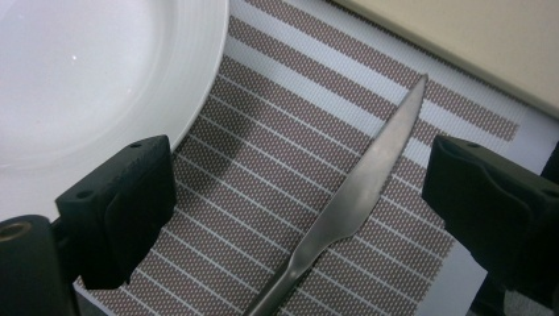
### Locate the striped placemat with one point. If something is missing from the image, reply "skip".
(277, 132)

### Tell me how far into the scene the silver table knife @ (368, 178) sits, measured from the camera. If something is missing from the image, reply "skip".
15.5 cm

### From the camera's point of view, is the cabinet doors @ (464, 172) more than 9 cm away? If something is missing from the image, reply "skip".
skip

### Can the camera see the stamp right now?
no

